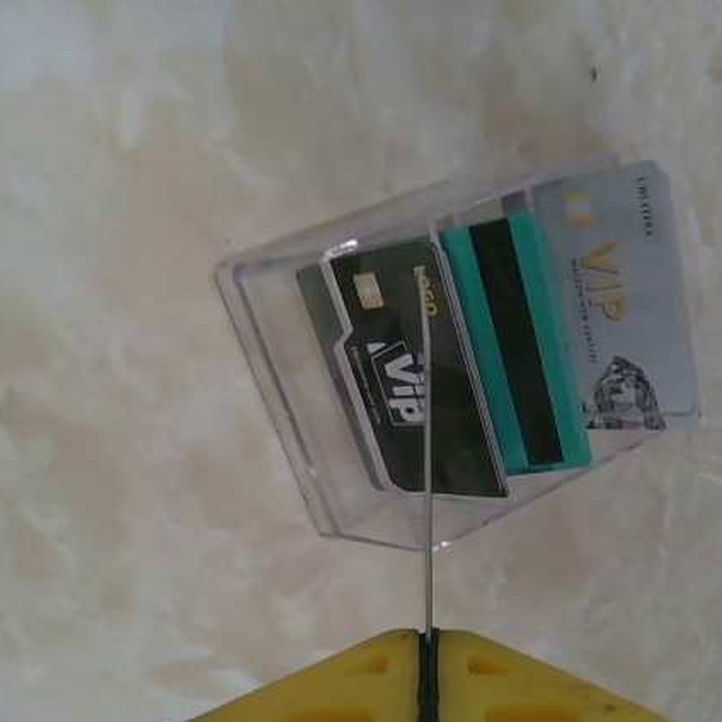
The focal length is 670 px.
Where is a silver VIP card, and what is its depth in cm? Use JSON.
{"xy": [608, 222], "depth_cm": 21.4}
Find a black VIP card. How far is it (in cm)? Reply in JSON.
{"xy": [363, 302], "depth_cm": 21.0}
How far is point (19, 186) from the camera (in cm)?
17.9
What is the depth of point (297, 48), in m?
0.21
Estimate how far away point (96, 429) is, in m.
0.20
